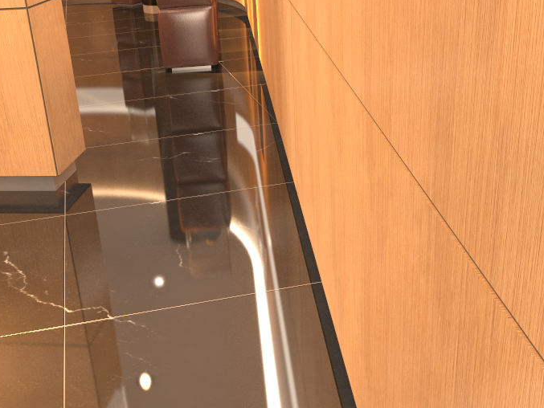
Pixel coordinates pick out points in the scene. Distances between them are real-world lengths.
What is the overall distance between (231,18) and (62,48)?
5014 mm

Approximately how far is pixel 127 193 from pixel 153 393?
1627mm

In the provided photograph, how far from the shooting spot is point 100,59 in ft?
21.9

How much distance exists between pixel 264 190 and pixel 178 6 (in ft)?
9.36

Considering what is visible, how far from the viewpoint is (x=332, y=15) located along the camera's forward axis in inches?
71.5

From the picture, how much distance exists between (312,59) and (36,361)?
133cm

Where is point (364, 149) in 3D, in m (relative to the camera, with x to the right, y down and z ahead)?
(0.19, -0.11, 1.51)

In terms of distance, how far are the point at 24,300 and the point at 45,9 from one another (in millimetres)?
1528

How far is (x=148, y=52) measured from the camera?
685 centimetres

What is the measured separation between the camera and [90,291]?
106 inches

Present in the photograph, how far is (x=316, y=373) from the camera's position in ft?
7.15

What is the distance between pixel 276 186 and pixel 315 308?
3.77 ft

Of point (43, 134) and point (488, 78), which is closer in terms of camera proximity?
point (488, 78)

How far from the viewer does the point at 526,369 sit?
2.36 ft

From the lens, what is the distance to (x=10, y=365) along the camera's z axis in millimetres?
2276

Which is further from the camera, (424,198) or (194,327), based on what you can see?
(194,327)

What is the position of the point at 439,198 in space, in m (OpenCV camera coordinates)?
(0.23, -0.01, 0.98)

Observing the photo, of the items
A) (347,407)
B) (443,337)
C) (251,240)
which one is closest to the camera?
(443,337)

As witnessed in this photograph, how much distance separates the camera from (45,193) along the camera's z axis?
3.64 m

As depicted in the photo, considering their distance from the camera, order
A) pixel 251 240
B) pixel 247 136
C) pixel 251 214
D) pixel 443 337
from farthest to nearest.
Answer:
pixel 247 136 > pixel 251 214 > pixel 251 240 > pixel 443 337

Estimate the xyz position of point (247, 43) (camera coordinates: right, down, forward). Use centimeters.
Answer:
(-24, -156, 697)

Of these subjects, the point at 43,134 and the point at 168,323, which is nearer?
the point at 168,323

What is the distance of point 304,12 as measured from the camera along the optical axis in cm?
241
